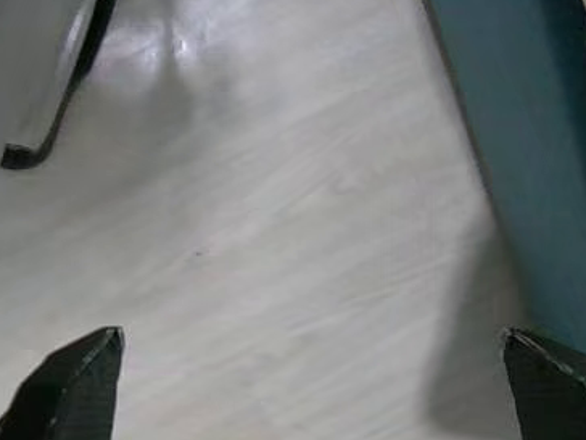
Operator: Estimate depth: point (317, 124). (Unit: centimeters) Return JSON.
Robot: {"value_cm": 60.7}
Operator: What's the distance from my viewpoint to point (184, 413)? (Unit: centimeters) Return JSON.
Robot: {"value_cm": 67.8}
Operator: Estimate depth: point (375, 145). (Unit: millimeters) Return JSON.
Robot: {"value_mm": 620}
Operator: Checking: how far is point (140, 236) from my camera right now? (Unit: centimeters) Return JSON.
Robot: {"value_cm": 61.9}
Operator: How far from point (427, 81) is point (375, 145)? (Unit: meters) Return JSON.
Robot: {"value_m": 0.072}
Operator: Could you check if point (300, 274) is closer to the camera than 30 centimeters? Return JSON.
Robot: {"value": false}
